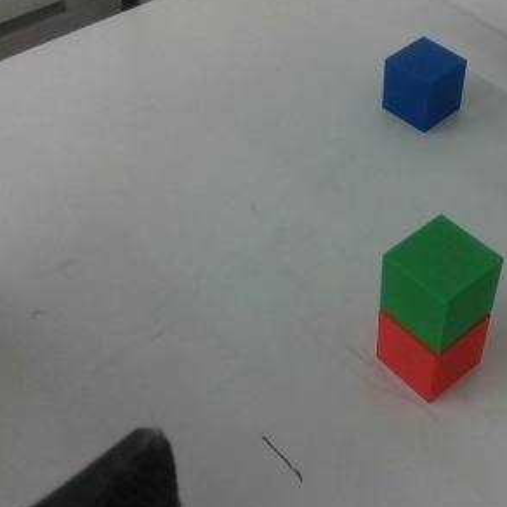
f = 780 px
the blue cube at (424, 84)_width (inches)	3
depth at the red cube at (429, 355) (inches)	19
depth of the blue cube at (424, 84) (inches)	26
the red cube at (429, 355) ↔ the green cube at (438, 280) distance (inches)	2
